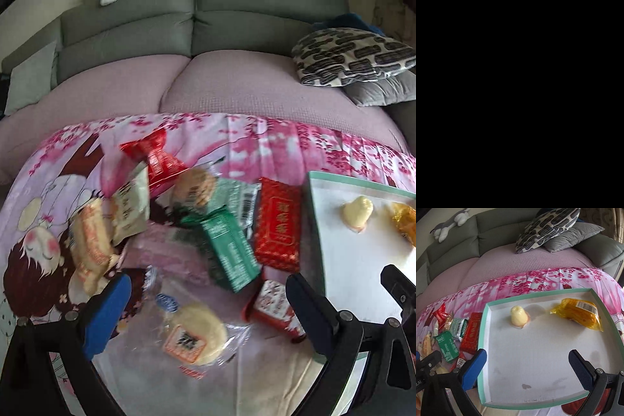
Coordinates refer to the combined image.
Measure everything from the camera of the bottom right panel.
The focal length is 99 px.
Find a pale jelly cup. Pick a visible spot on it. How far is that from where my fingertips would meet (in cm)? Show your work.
Where the fingertips would meet: pixel (527, 347), depth ≈ 12.9 cm
Pale jelly cup: pixel (518, 316), depth ≈ 19.9 cm
Forward = object depth − fingertip depth = 19.9 − 12.9 = 7.0 cm
Right of the fingertips ≈ -1.7 cm
Down from the fingertips ≈ -4.4 cm
Distance = √(forward² + right² + down²) = √(7.0² + (-1.7)² + (-4.4)²) = 8.4 cm
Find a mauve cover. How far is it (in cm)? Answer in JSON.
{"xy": [509, 260], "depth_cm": 39.5}
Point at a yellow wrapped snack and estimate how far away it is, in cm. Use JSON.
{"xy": [579, 313], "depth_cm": 17.3}
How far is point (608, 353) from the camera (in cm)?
15.0
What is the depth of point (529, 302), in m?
0.247
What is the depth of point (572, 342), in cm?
18.2
